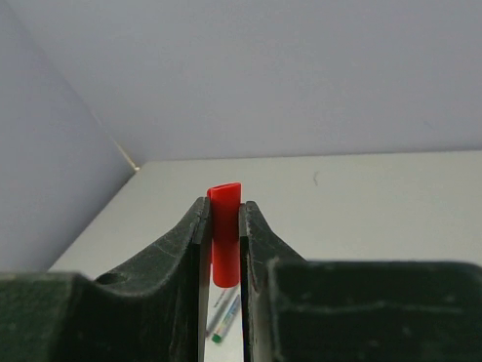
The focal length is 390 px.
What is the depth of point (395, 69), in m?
0.514
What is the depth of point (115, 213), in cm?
81.4
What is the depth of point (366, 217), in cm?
52.3
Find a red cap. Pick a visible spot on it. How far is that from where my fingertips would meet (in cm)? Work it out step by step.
Where the fingertips would meet: at (235, 204), depth ≈ 14.9 cm
Red cap: at (223, 197), depth ≈ 14.5 cm
Ahead = object depth - fingertip depth = 14.5 - 14.9 = -0.4 cm
Right of the fingertips ≈ -0.4 cm
Down from the fingertips ≈ -0.3 cm
Straight-line distance = √(ahead² + right² + down²) = √((-0.4)² + (-0.4)² + (-0.3)²) = 0.6 cm
